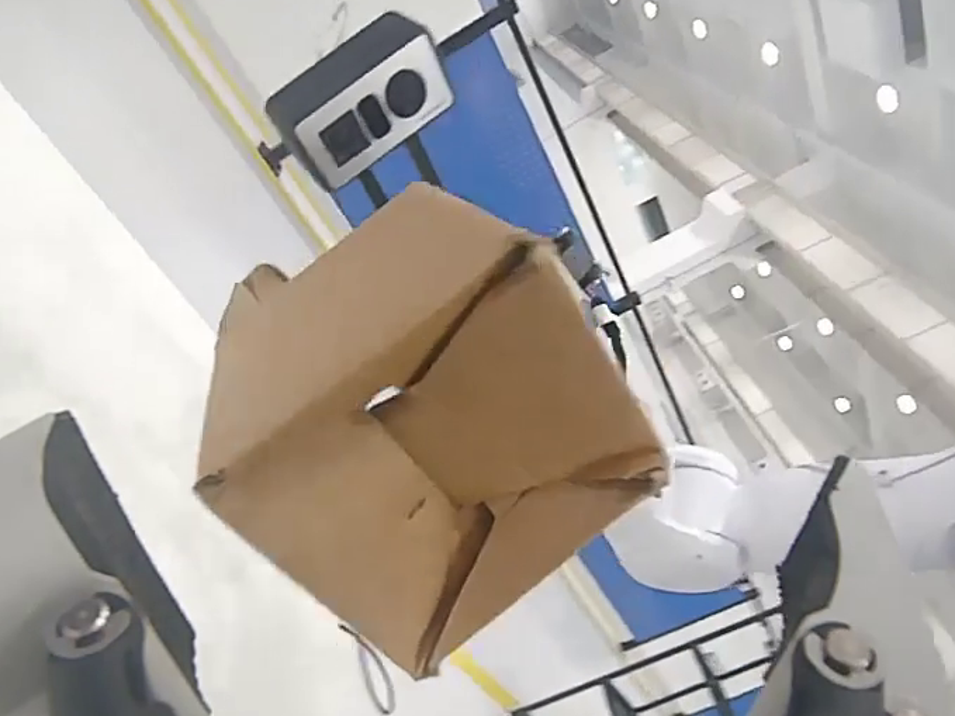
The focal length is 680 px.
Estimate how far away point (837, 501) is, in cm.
10.5
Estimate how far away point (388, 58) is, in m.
0.244
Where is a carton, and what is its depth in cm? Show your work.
Location: (424, 429)
Endpoints: (253, 545), (575, 287)
Apparent size = √((575 − 253)² + (545 − 287)²) = 413 px
Physical size ≈ 8.6 cm
Distance = focal length × physical size ÷ apparent size = 680 × 8.6 ÷ 413 = 14.2 cm
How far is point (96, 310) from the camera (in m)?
0.429
